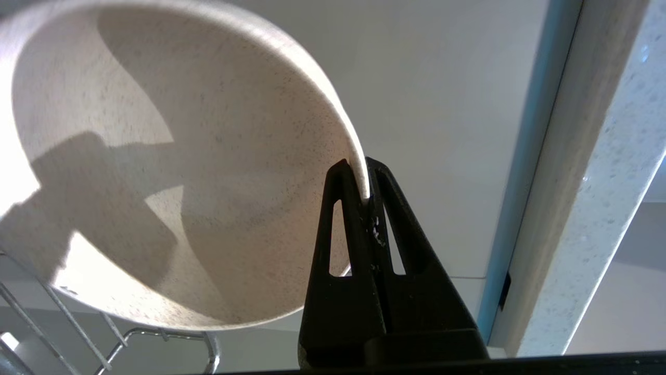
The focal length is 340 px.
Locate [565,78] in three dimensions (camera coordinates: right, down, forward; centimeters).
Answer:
(14.5, -7.0, 21.0)

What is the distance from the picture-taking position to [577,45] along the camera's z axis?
199 millimetres

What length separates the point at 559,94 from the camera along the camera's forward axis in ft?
0.709

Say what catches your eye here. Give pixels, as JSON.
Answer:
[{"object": "bowl", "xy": [181, 182]}]

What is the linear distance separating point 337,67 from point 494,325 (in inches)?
11.48

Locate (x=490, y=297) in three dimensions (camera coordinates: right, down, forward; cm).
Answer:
(14.7, 10.0, 31.6)

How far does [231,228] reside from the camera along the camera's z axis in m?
0.186

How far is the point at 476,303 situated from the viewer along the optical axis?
0.322 m

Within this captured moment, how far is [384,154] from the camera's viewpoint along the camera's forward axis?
25.0 centimetres

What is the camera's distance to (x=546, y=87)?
0.214m

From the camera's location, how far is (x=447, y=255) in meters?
0.294

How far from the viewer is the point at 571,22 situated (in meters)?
0.194
